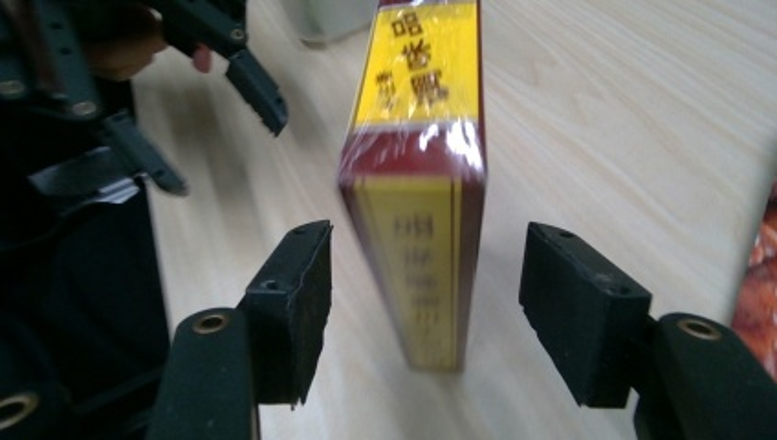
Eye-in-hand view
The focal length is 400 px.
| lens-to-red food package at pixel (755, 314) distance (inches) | 5.8 |
